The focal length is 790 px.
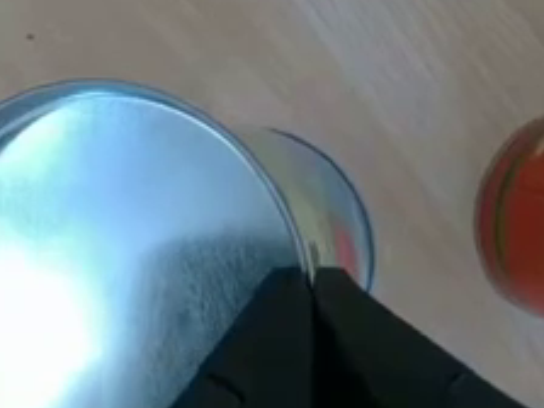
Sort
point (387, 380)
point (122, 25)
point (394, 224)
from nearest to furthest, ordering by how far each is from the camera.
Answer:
point (387, 380)
point (122, 25)
point (394, 224)

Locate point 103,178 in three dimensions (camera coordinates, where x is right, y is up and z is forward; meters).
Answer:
(-0.022, 0.003, 0.101)

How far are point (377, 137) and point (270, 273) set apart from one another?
0.455ft

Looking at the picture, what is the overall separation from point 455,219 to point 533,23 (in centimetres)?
6.5

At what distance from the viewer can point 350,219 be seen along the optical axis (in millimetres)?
239

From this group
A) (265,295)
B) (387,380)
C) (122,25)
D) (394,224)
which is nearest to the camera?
(387,380)

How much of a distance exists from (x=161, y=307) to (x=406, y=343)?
0.034 metres

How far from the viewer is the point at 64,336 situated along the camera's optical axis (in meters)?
0.100

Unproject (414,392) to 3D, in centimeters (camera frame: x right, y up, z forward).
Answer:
(1.3, -1.7, 7.2)

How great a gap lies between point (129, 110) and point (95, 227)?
0.62 inches

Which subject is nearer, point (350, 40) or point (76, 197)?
point (76, 197)

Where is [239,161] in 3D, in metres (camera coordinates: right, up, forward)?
(-0.005, 0.006, 0.106)

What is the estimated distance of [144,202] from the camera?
0.102 m

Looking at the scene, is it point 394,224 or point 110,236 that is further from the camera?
point 394,224

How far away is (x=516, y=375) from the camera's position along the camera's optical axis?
26.1cm

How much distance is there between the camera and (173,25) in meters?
0.216

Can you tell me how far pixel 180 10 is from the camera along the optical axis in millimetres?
216

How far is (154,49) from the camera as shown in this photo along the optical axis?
0.215 m

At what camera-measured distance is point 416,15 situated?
0.236m

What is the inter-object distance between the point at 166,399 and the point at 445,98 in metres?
0.164

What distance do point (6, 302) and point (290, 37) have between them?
0.146 m

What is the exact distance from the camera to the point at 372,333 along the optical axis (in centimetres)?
8.6
